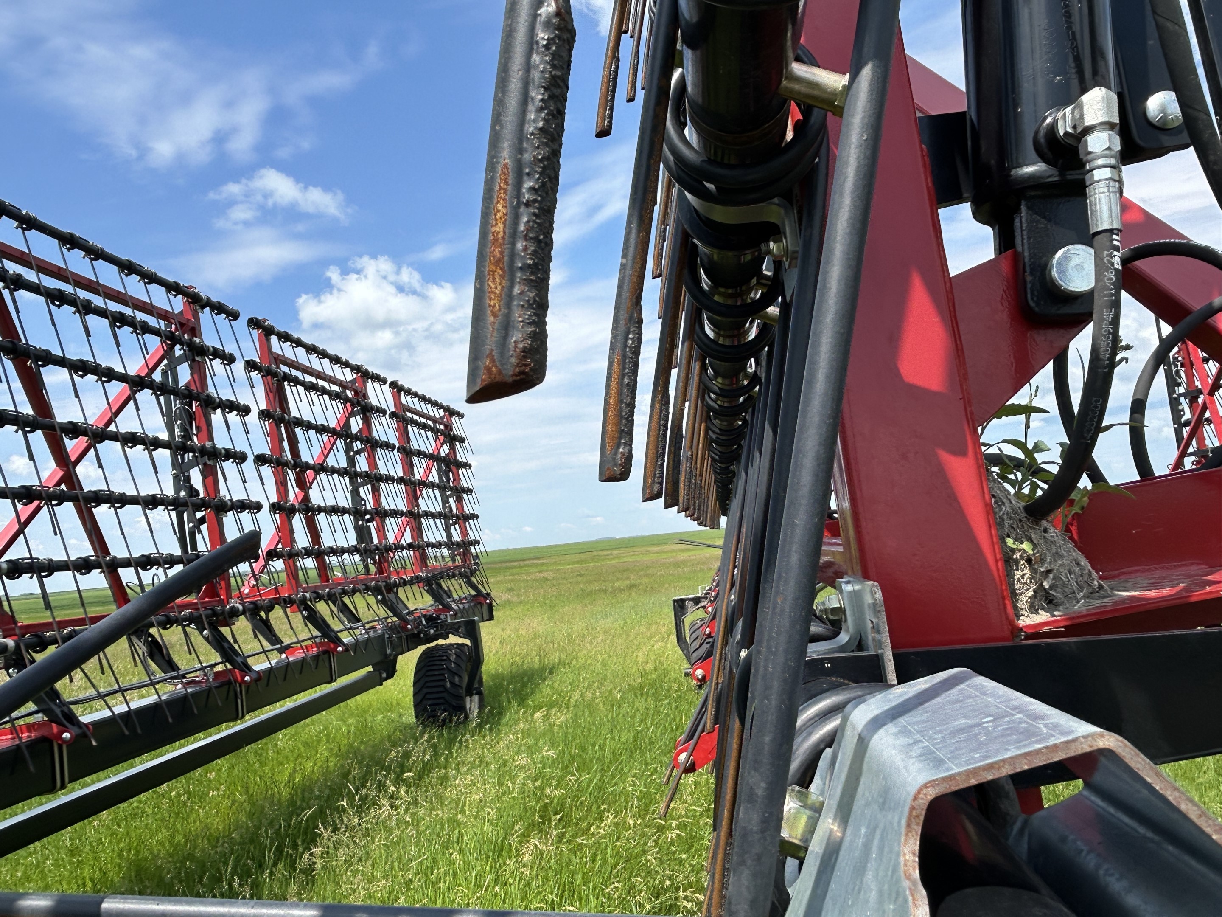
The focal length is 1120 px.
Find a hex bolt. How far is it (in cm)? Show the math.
Pixel: (799, 820)
Endpoints: (793, 857), (804, 789)
Size in the image = √((804 − 793)² + (857 − 789)²) = 69 px
True size ≈ 3.8 cm
Distance from the camera = focal length × true size ÷ size in the image = 1120 × 3.8 ÷ 69 = 61.7 cm
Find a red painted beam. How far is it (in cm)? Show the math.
Pixel: (911, 399)
Endpoints: (852, 3), (940, 643)
Size in the image = √((940 − 852)² + (643 − 3)²) = 646 px
True size ≈ 53.3 cm
Distance from the camera = focal length × true size ÷ size in the image = 1120 × 53.3 ÷ 646 = 92.4 cm
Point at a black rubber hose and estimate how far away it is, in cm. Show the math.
Pixel: (1091, 382)
Endpoints: (1055, 511), (1118, 232)
Size in the image = √((1118 − 1055)² + (511 − 232)²) = 286 px
True size ≈ 21.8 cm
Distance from the camera = focal length × true size ÷ size in the image = 1120 × 21.8 ÷ 286 = 85.4 cm
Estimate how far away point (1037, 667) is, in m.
0.869
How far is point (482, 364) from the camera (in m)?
0.502
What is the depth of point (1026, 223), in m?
1.042
